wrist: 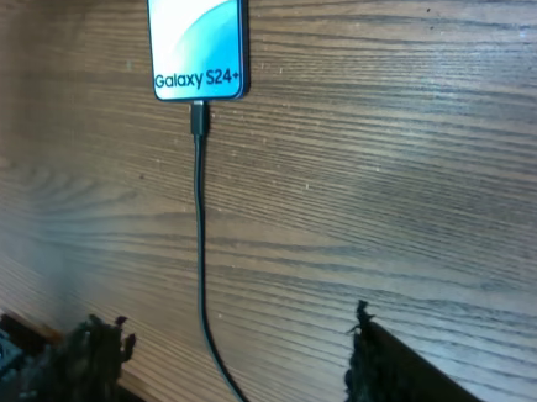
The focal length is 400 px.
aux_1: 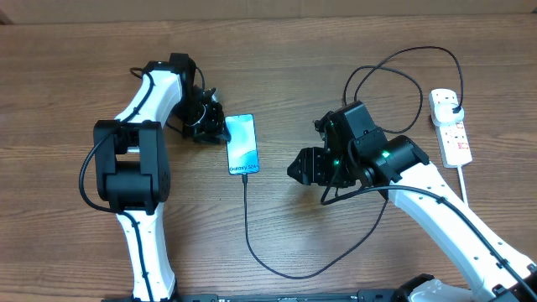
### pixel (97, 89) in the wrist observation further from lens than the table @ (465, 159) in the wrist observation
Yes.

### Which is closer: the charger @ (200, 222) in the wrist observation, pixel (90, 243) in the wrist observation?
The charger @ (200, 222) in the wrist observation.

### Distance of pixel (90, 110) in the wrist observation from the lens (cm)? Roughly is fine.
32 centimetres.

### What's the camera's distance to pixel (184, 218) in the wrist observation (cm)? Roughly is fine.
30 centimetres.

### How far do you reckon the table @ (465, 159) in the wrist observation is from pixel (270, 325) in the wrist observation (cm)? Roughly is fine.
16 centimetres.

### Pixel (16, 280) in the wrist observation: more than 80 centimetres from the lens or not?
No.

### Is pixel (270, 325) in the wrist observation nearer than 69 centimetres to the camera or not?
Yes.

